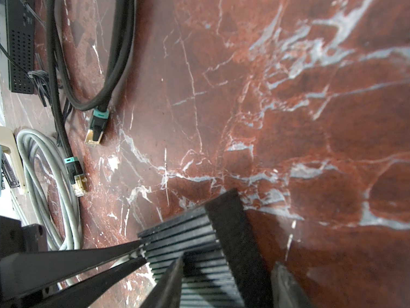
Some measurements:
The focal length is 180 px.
| approach-axis distance from the fingertips to the perforated black box at 21,48 | 240mm. |
| alignment offset from the tool axis to the perforated black box at 21,48 | Left: 281mm; up: 108mm. |
